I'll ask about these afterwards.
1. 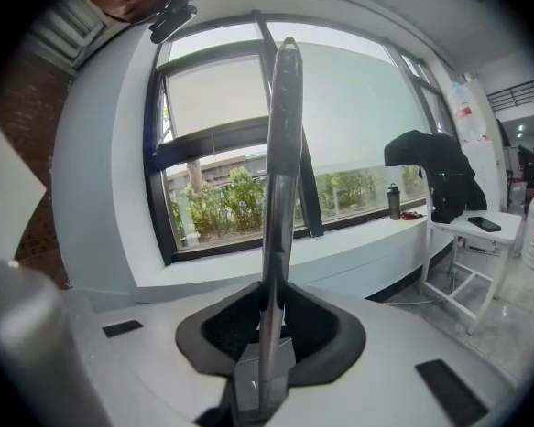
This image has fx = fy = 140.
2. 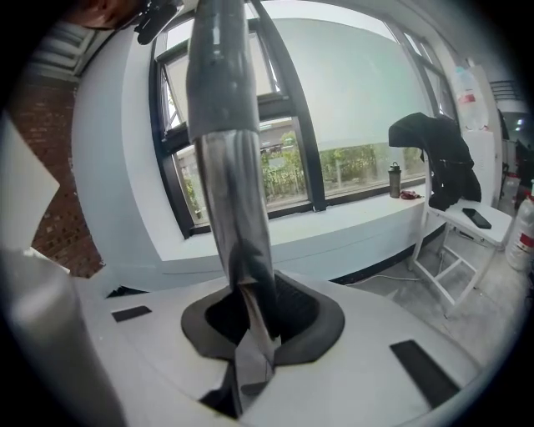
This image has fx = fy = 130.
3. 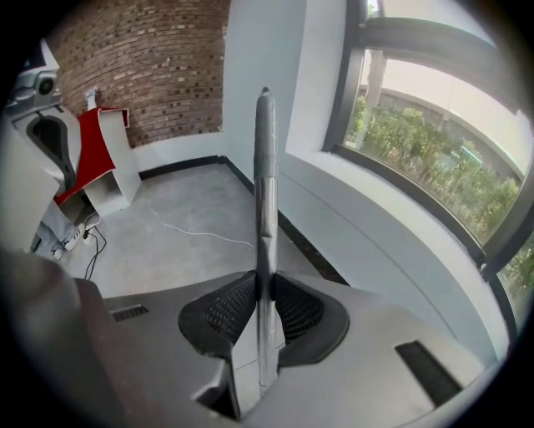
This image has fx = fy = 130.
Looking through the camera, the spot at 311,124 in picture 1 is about 773 mm away.
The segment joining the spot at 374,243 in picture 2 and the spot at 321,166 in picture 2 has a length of 483 mm.
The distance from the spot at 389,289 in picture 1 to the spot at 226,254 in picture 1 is 913 mm.
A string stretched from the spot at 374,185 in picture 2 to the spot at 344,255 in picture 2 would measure 616 mm.
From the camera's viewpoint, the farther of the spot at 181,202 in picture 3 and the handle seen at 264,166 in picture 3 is the spot at 181,202 in picture 3.
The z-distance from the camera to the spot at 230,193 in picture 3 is 879 mm.
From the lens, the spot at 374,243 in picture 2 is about 502 mm away.
